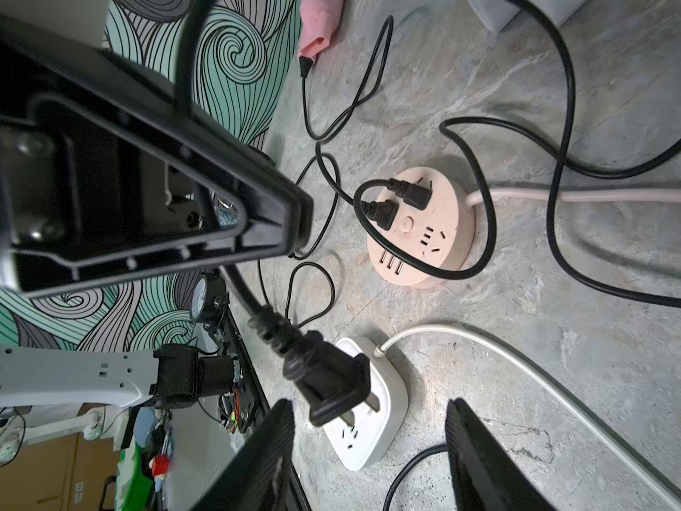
How much is the distance from the round peach socket hub @ (423, 225) to the black two-prong plug @ (332, 389)? I need it in metres. Tell me briefly.
Answer: I'd say 0.182 m.
If I'm looking through this camera, how far away is the square white socket block @ (390, 380)? I need it in metres. Tell me briefly.
Answer: Depth: 0.266 m.
Say the depth of the round peach socket hub @ (423, 225). I need it in metres. Tell me briefly.
Answer: Estimated at 0.255 m.
So how far away from us is the black two-prong plug @ (332, 389) in this picture? I need it in metres. Tell me briefly.
Answer: The camera is 0.107 m from the black two-prong plug @ (332, 389).
What distance separates the spot at pixel (288, 241) from the camera? I need it in metres. Tell me briefly.
Answer: Approximately 0.079 m.
Give me the range from the camera to the spot at pixel (346, 227). I need it in metres. Tell me briefly.
Answer: 0.385 m, roughly.
